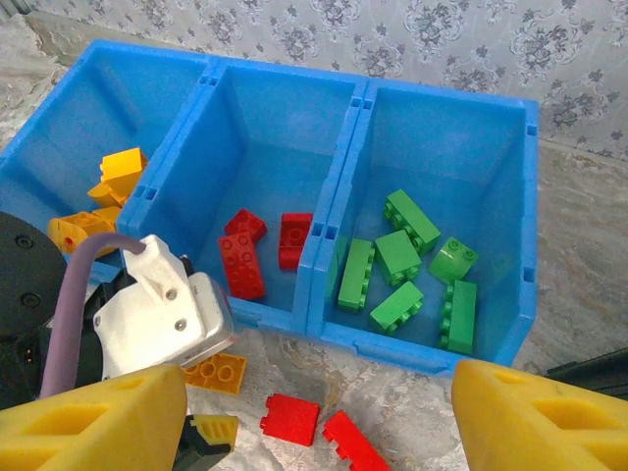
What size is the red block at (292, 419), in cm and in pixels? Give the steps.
Real size ≈ 4.0 cm
Opposite edges: (268, 412), (316, 426)
Size in the image = √((316 - 268)² + (426 - 412)²) = 50 px
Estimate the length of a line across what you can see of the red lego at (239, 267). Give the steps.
Real size ≈ 3.2 cm
Opposite edges: (225, 271), (258, 263)
Size in the image = √((258 - 225)² + (271 - 263)²) = 34 px
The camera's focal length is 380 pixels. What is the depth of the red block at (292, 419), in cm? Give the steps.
Depth = focal length · real size / size in the image = 380 · 4.0 / 50 = 30.4 cm
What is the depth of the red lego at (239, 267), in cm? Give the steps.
Depth = focal length · real size / size in the image = 380 · 3.2 / 34 = 35.8 cm
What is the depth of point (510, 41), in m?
0.397
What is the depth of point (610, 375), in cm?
23.1
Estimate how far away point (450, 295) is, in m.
0.347
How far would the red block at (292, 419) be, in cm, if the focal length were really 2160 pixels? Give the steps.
Depth = focal length · real size / size in the image = 2160 · 4.0 / 50 = 172.8 cm
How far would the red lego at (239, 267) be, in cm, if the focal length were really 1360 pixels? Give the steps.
Depth = focal length · real size / size in the image = 1360 · 3.2 / 34 = 128.0 cm
